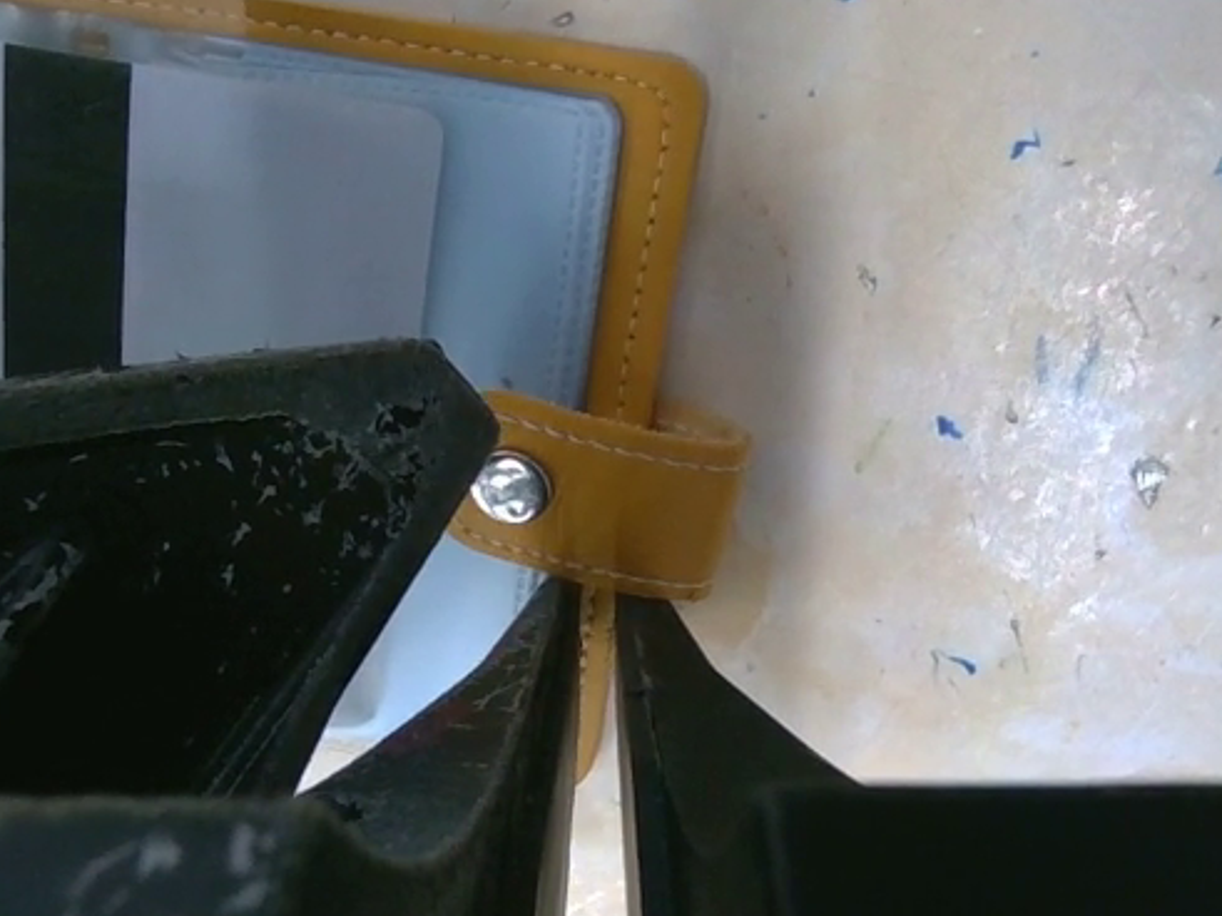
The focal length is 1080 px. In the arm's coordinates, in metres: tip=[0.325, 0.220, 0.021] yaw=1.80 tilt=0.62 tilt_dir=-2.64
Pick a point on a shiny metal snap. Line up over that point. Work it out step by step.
Shiny metal snap: at (513, 491)
Where the gripper would land: (599, 596)
Offset right in the picture ≈ -0.007 m
Offset up in the picture ≈ 0.020 m
Picture right, in the arm's axes = (cos(yaw), sin(yaw)) = (cos(1.80), sin(1.80)) = (-0.227, 0.974)
Picture up, in the arm's axes = (-sin(yaw), cos(yaw)) = (-0.974, -0.227)
Move = offset right × picture right + offset up × picture up = -0.007 × (-0.227, 0.974) + 0.020 × (-0.974, -0.227) = (-0.018, -0.011) m
New position = tip + move = (0.325, 0.220) + (-0.018, -0.011) = (0.307, 0.209) m
Distance to move = √((-0.018)² + (-0.011)²) = 0.021 m
Lined up already (within 0.02 m)? 0.021 ≥ 0.02, so no
